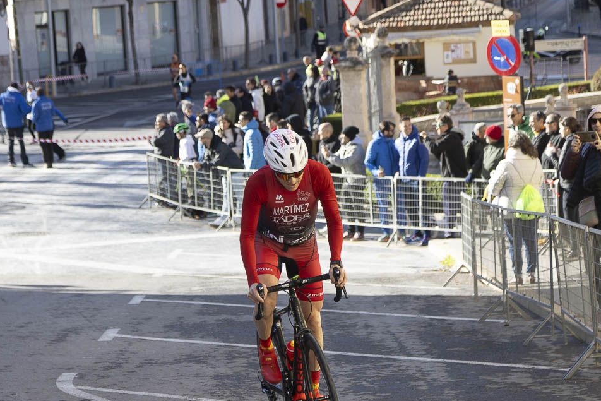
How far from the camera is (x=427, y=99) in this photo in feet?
117

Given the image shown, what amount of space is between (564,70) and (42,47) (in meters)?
22.6

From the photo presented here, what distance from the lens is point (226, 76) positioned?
182 ft

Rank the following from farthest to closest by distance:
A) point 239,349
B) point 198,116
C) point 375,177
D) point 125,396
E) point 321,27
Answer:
point 321,27 → point 198,116 → point 375,177 → point 239,349 → point 125,396

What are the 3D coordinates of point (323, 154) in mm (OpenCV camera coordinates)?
(348, -696, 18505)

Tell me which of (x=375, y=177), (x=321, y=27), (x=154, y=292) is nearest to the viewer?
(x=154, y=292)

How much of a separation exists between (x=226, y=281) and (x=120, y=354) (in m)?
3.94

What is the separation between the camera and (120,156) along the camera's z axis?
28.9 m

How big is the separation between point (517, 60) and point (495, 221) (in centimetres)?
644

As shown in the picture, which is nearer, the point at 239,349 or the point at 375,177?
the point at 239,349

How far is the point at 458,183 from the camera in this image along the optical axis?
1668 centimetres

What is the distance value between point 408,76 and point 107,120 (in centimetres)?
997

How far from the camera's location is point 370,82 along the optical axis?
2757 cm

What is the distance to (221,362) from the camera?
10509 millimetres

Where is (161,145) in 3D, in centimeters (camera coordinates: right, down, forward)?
(-246, -97, 2168)

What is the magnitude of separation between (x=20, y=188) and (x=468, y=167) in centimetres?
1072

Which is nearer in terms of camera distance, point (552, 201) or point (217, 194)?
point (552, 201)

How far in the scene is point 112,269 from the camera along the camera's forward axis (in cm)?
1611

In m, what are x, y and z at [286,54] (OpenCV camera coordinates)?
(-0.71, -7.23, 60.81)

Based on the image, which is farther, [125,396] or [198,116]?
[198,116]

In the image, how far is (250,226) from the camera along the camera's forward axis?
7768mm

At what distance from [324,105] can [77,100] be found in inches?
824

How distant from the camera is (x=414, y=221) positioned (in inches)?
685
